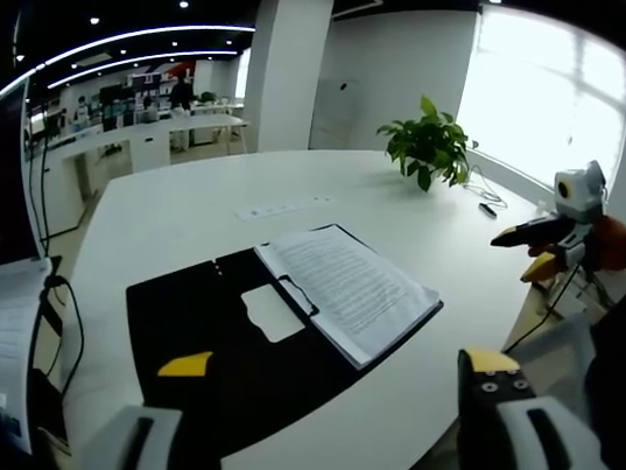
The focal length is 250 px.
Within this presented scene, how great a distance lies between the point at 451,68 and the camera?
6.145 ft

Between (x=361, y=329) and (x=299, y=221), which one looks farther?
(x=299, y=221)

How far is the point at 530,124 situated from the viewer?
1422 millimetres

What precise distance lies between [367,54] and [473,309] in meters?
3.45

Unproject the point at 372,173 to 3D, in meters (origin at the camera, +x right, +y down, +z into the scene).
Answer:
(0.263, -0.280, 1.056)

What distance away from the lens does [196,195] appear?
67.7 centimetres

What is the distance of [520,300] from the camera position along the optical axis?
0.41 m

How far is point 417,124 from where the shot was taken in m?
0.85

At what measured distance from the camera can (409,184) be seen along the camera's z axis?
949mm

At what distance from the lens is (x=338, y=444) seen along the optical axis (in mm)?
193

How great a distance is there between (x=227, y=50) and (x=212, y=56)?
18.42 inches

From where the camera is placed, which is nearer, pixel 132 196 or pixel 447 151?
pixel 132 196

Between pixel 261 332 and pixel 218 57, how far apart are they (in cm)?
783.8

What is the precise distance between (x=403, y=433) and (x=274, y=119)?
121.18 inches

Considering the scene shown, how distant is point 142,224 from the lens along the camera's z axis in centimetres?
51.8

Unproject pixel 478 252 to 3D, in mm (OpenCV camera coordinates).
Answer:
(457, 46, 568)

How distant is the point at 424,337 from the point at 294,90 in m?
3.04

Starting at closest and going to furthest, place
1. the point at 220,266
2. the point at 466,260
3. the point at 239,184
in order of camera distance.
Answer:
the point at 220,266
the point at 466,260
the point at 239,184

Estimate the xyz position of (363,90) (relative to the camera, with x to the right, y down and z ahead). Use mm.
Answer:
(624, -1955, 2841)

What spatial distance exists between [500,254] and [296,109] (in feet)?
9.46

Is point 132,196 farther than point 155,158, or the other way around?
point 155,158

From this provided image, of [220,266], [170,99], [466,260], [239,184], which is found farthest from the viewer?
[170,99]

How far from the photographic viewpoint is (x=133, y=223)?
1.695ft
